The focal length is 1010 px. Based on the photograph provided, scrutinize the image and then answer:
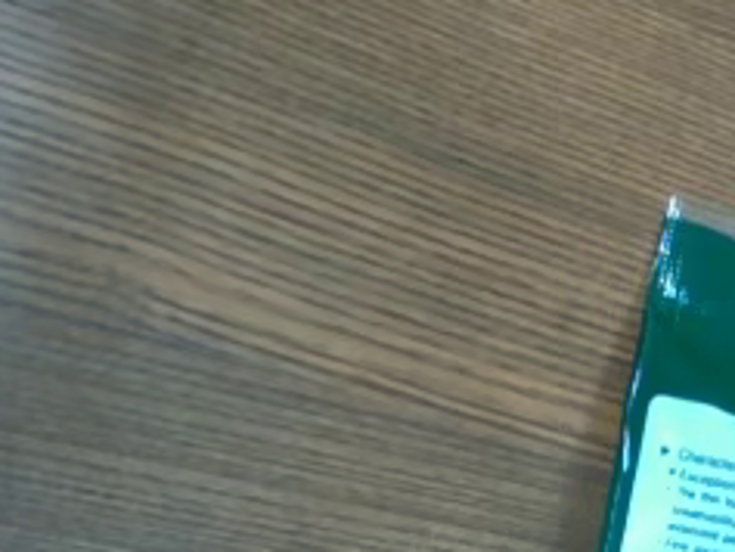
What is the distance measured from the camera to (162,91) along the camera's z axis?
211 mm

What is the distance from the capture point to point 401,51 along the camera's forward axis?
0.216 metres

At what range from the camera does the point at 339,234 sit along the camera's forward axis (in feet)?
0.692

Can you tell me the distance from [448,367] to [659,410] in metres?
0.045

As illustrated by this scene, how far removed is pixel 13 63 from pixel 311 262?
67 millimetres

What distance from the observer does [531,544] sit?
0.681 feet

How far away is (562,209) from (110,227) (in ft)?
0.299

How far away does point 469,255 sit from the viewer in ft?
0.697

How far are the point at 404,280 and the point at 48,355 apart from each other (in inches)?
2.71

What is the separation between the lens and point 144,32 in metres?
0.212

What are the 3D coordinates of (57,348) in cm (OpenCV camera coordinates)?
(-5.7, 1.4, 20.4)

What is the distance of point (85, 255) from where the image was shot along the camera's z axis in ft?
0.677

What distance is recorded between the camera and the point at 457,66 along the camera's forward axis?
0.217 m

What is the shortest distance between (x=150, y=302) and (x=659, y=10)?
12.6 cm

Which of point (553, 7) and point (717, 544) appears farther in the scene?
point (553, 7)

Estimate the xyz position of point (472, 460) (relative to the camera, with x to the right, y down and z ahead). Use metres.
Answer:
(0.022, 0.038, 0.209)

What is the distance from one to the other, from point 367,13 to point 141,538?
114 millimetres

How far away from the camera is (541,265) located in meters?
0.214

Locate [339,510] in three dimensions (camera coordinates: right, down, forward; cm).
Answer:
(-0.5, 4.7, 20.5)
